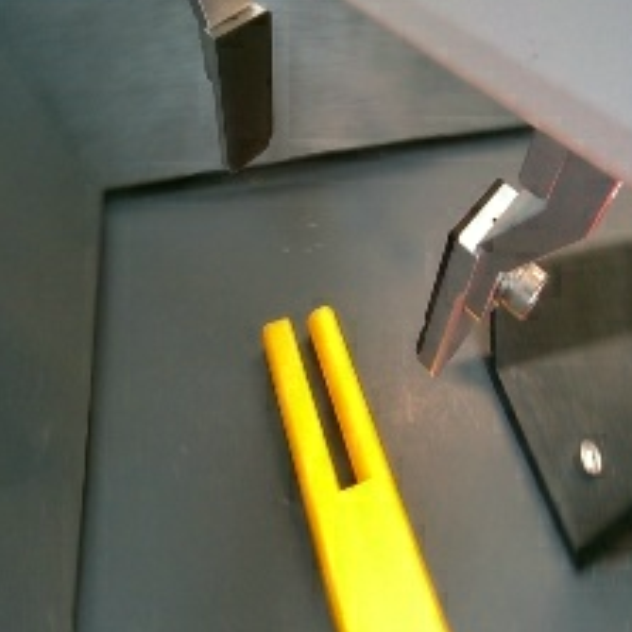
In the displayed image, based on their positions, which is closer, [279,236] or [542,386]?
[542,386]

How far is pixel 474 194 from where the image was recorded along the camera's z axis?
12.32 inches

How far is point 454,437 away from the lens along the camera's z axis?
0.222 metres

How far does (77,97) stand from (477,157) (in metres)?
0.277

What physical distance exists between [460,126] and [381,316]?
0.146 meters

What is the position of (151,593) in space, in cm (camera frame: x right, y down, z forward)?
(-6.8, 8.6, 18.0)

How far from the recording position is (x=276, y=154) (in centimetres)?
30.3

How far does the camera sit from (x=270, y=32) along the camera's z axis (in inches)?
6.15

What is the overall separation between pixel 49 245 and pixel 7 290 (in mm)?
36

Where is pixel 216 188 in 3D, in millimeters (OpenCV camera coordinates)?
(-68, -65, 302)

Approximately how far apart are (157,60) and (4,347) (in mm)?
168

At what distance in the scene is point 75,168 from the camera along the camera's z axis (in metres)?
0.268

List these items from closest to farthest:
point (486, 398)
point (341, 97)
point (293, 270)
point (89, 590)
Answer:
1. point (89, 590)
2. point (486, 398)
3. point (293, 270)
4. point (341, 97)

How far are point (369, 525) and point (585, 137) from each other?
14.8 cm

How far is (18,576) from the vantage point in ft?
0.514

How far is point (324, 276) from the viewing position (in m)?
0.269

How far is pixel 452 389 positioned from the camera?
0.236 m

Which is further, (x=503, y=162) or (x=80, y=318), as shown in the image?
(x=503, y=162)

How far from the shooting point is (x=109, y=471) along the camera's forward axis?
20.3 cm

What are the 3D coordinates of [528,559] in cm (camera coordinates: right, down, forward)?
(9.4, 8.1, 19.5)

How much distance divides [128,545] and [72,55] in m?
0.225

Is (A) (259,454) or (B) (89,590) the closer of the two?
(B) (89,590)

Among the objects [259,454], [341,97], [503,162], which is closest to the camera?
[259,454]
